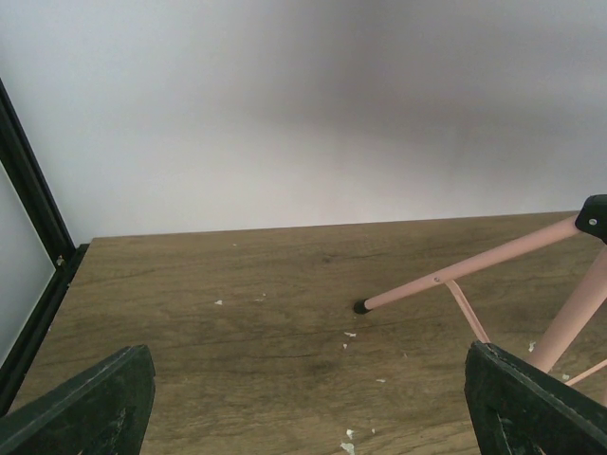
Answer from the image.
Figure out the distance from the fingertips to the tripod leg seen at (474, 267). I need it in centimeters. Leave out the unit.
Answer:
29.0
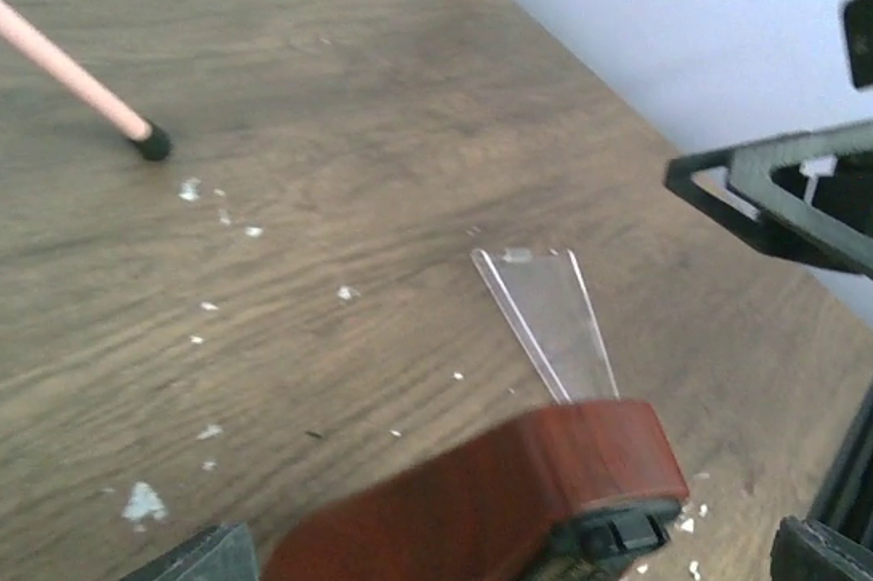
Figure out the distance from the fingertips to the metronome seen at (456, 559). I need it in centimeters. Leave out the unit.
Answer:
5.6
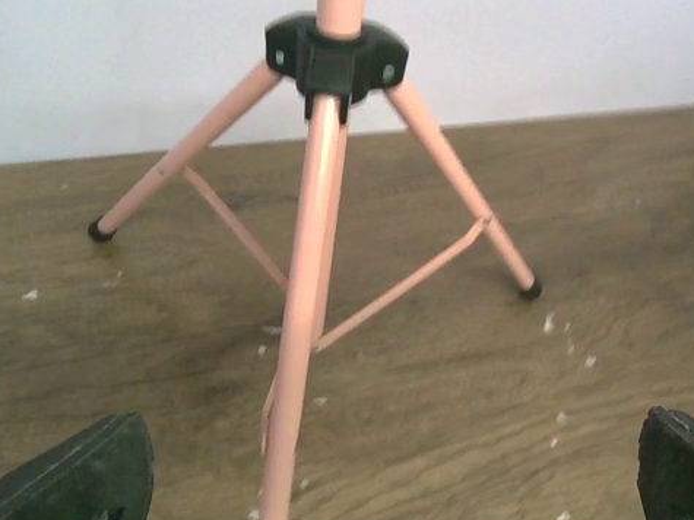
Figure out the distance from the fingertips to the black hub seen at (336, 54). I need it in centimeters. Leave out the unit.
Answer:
17.3
